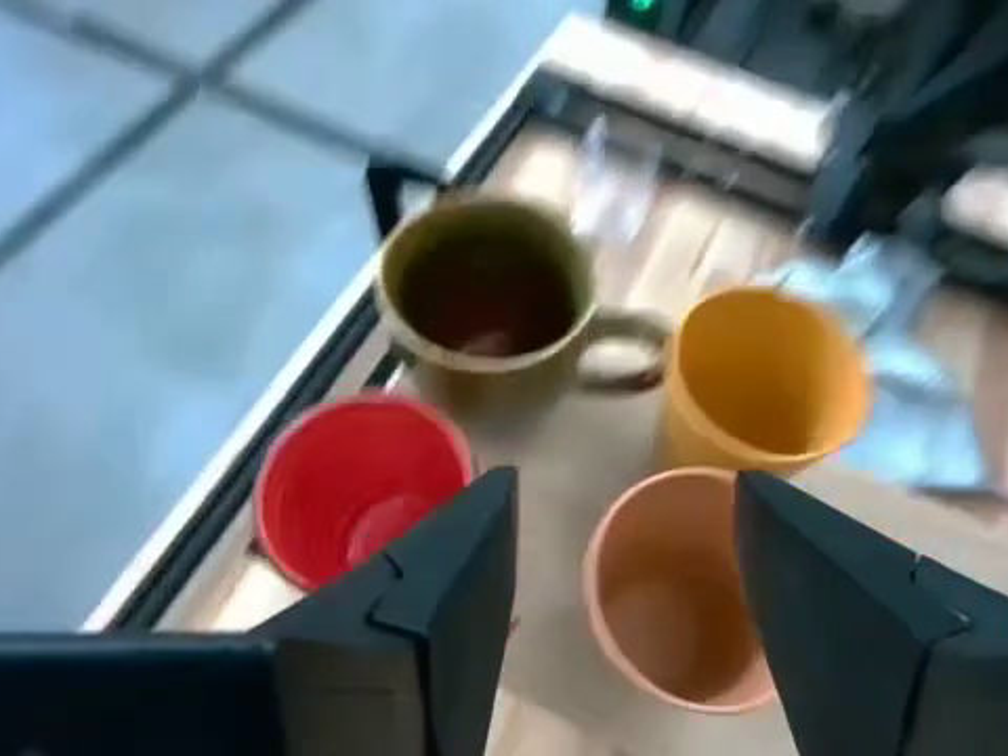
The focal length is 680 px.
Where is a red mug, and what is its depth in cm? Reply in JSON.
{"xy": [368, 463], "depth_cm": 30.4}
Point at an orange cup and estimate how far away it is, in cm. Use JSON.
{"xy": [769, 389], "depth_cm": 32.6}
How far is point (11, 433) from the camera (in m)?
1.394
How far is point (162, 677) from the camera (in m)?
0.034
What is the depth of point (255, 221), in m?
1.696
